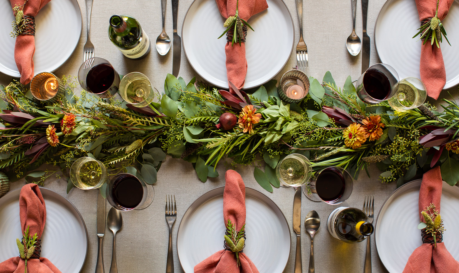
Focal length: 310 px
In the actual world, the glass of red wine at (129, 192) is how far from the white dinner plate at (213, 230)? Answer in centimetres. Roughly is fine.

Just about 21 cm.

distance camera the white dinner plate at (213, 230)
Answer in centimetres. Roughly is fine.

It's about 72 cm away.

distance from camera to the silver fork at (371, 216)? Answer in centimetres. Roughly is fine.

The silver fork at (371, 216) sits about 72 cm away.

